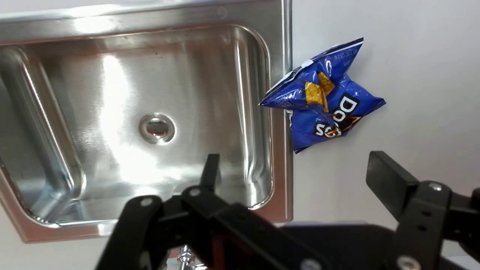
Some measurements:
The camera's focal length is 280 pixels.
In the real world, how wide is the drain at (x=155, y=126)? Give it in cm. Answer in a sentence.
For the drain at (x=155, y=126), the width is 6.6 cm.

Range to the sink basin at (x=135, y=83)? Give it in cm. Answer in a sentence.
The depth at the sink basin at (x=135, y=83) is 47.6 cm.

